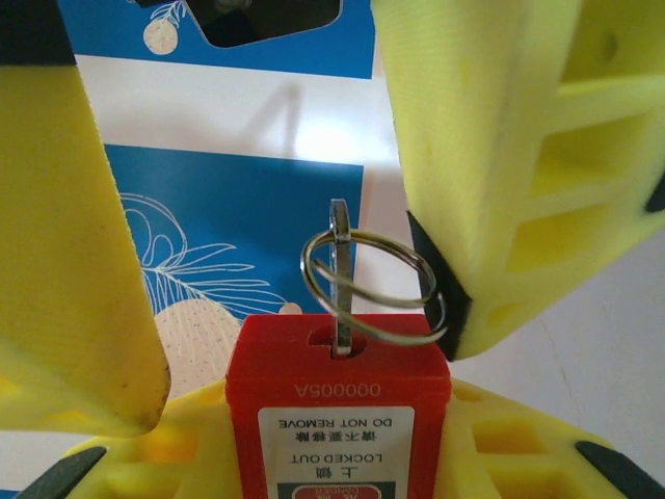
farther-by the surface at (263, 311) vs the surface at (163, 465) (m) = 0.55
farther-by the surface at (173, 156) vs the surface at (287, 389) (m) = 0.53
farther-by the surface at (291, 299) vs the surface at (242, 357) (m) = 0.54
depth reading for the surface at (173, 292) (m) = 0.61
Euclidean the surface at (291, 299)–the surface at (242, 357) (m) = 0.54
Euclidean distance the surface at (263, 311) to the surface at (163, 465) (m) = 0.56
